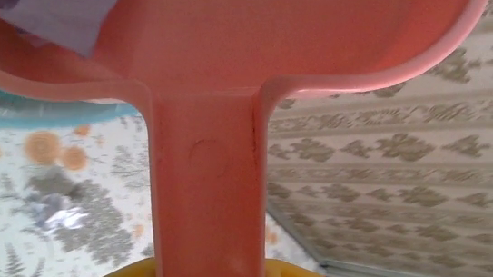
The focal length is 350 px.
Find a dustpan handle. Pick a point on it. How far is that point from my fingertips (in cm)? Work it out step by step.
Where the fingertips would meet: at (212, 276), depth ≈ 9.4 cm
Dustpan handle: at (207, 139), depth ≈ 7.4 cm
Ahead = object depth - fingertip depth = 7.4 - 9.4 = -2.0 cm
Right of the fingertips ≈ -0.1 cm
Down from the fingertips ≈ -3.6 cm
Distance = √(ahead² + right² + down²) = √((-2.0)² + (-0.1)² + (-3.6)²) = 4.1 cm
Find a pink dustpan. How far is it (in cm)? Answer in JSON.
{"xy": [235, 19], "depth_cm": 11.1}
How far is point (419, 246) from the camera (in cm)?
73.4
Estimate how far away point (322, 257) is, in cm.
98.4
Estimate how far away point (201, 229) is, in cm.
7.5
